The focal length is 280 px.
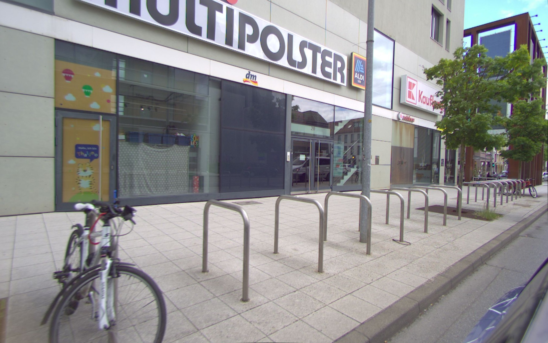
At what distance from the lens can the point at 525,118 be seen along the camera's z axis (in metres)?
16.3

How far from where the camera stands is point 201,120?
9206 mm

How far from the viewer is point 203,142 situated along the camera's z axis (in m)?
9.12

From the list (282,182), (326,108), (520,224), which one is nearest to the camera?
(520,224)

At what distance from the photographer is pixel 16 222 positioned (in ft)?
17.3

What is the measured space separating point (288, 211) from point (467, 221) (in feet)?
15.0

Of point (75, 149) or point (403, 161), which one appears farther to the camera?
point (403, 161)

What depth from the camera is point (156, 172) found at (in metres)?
8.13

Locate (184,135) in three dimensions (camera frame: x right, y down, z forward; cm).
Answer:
(-291, -107, 962)

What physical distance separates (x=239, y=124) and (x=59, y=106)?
4722 mm

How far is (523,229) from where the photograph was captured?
22.6 ft

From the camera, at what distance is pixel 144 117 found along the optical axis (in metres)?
10.2

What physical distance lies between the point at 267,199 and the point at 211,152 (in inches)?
94.7

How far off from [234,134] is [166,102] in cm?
330

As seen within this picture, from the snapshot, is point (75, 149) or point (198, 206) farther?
point (198, 206)

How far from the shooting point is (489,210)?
325 inches

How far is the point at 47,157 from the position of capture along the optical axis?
20.0ft

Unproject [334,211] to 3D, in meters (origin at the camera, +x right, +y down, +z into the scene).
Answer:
(1.73, 1.14, 7.69)

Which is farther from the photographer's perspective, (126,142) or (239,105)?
(239,105)

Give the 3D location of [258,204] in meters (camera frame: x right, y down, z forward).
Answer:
(-0.34, 1.02, 8.33)

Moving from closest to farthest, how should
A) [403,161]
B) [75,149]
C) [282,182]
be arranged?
1. [75,149]
2. [282,182]
3. [403,161]

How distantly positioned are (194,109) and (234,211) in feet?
13.7

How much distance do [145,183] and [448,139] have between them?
371 inches
